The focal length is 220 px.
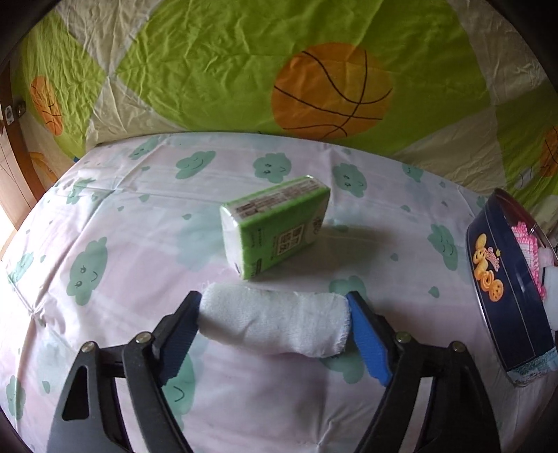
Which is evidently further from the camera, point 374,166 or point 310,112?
point 374,166

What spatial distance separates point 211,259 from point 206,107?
0.215m

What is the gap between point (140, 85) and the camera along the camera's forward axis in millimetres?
198

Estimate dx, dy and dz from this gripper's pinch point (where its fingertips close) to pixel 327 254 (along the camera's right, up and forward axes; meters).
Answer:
(0.042, 0.022, 0.030)

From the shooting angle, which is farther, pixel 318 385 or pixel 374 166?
pixel 374 166

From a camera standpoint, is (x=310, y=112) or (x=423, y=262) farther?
(x=310, y=112)

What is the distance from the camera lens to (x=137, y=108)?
9.16 inches

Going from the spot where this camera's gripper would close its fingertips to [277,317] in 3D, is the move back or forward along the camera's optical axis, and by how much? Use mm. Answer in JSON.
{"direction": "back", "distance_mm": 38}

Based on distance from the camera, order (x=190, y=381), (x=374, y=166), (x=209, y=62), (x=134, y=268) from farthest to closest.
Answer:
1. (x=374, y=166)
2. (x=209, y=62)
3. (x=134, y=268)
4. (x=190, y=381)

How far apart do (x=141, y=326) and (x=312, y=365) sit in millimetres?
111

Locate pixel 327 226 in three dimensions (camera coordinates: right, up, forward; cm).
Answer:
(4.7, 1.0, 18.0)

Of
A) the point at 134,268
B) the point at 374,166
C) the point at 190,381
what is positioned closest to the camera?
the point at 190,381

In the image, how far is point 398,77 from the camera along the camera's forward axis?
0.538ft

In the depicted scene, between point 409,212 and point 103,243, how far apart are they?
318 mm

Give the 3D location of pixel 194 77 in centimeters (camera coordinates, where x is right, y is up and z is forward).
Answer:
(-9.9, 20.3, 19.8)

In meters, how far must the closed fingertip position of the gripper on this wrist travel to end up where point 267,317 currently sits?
0.038

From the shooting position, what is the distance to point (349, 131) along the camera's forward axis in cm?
25.2

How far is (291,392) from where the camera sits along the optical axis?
0.314 feet

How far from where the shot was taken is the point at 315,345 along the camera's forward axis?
9.1 centimetres

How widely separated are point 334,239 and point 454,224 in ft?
0.614

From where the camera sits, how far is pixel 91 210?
0.179 metres

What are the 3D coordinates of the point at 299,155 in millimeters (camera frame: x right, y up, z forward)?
(34, 107, 259)

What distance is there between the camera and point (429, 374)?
5.2cm

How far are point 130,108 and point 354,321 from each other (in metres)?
0.382

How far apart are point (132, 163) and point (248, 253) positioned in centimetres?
25.4

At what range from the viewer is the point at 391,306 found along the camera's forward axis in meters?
0.132

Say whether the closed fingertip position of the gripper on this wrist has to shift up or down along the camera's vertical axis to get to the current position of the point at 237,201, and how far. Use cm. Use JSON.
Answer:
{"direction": "up", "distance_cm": 5.5}
